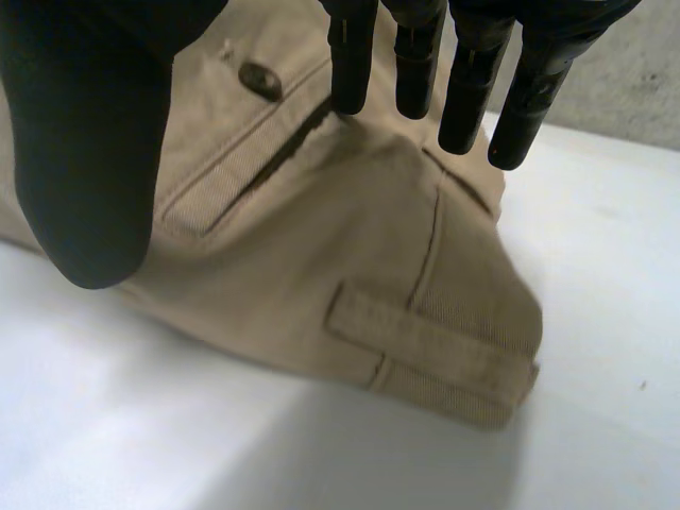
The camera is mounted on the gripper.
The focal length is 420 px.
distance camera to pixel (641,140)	53 centimeters
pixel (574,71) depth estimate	54 centimeters
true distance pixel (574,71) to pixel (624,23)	7 centimeters
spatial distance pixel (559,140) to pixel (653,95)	13 centimeters
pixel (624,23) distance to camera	50 centimeters
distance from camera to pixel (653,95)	51 centimeters
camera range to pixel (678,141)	51 centimeters
